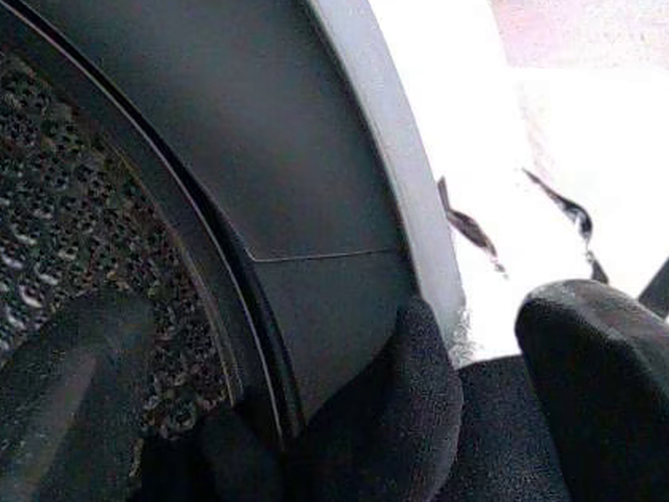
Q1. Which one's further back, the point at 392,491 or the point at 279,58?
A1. Looks like the point at 279,58.

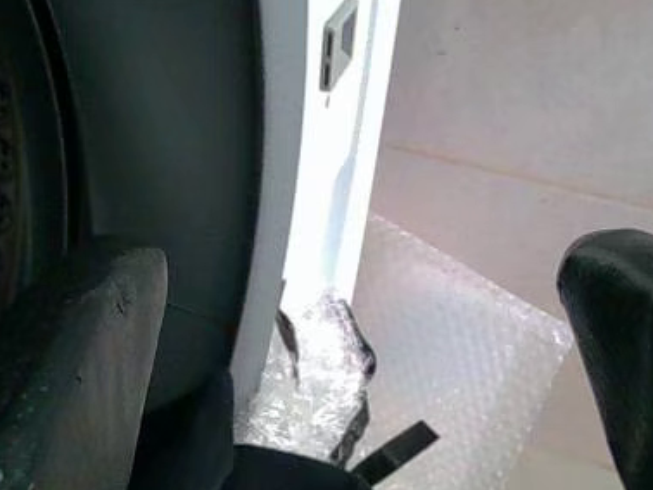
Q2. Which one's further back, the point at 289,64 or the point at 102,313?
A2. Looks like the point at 289,64.

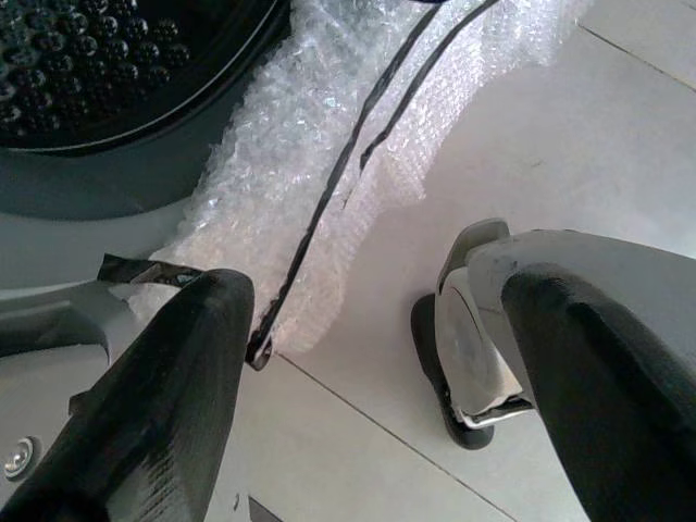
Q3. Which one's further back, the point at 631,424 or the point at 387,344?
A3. Looks like the point at 387,344.

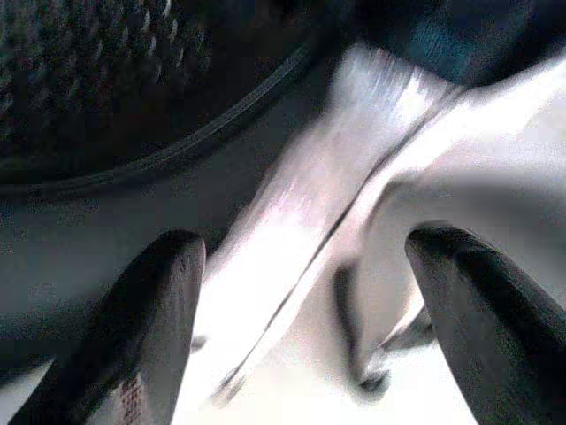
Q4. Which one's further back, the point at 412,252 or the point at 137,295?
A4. Looks like the point at 412,252.

